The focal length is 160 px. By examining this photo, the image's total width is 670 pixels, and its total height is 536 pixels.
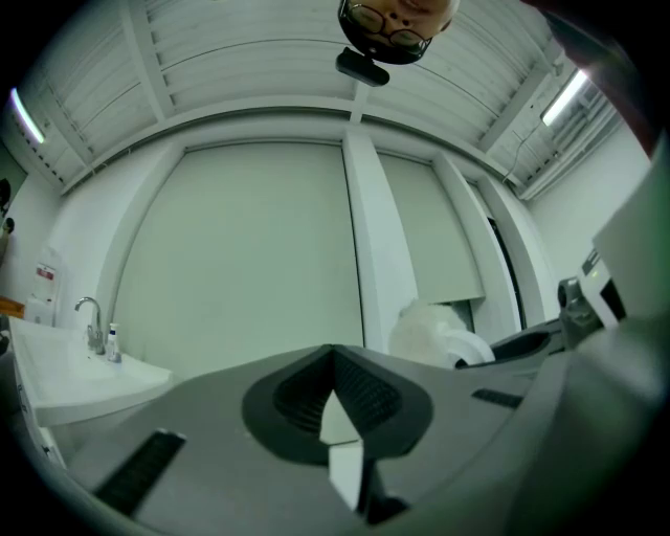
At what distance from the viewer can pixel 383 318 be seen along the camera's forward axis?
60.4 cm

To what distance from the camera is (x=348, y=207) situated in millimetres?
1001

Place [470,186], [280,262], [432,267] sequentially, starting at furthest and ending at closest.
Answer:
1. [470,186]
2. [432,267]
3. [280,262]

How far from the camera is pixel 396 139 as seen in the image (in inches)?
49.44

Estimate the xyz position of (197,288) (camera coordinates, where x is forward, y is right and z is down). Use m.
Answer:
(0.638, -0.695, 0.097)

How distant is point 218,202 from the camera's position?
837 mm

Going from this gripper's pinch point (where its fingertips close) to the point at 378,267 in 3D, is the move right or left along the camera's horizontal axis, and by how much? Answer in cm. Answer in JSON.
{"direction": "right", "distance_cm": 18.2}

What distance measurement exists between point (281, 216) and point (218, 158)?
92.1 centimetres

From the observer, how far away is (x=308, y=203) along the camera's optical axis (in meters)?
0.956

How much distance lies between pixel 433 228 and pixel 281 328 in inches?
48.62

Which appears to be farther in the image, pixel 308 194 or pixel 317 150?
pixel 317 150

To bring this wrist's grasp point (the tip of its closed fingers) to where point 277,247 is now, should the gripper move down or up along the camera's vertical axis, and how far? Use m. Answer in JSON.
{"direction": "up", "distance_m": 0.168}

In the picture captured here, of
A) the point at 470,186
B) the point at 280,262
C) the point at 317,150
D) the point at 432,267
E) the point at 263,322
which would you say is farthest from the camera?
the point at 470,186

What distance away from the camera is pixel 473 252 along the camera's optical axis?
1.077 metres

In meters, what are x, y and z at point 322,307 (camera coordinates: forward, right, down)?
(0.739, -0.062, 0.183)

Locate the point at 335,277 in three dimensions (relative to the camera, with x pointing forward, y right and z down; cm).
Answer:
(80.6, -0.2, 4.6)

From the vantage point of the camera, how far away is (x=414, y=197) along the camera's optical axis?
118.2 cm

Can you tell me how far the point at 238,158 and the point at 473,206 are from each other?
6.711 ft

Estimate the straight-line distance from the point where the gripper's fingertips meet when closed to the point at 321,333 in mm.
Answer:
637

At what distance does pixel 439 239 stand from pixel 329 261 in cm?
86.7

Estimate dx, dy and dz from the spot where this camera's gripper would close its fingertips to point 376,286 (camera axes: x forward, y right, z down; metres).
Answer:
(0.541, 0.162, 0.020)

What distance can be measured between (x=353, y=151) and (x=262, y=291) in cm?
114.6

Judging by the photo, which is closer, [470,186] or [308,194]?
[308,194]

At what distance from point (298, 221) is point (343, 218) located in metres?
0.280

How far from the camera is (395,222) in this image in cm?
81.8

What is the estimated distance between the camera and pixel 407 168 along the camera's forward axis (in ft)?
4.440

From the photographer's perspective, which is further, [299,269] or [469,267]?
[469,267]
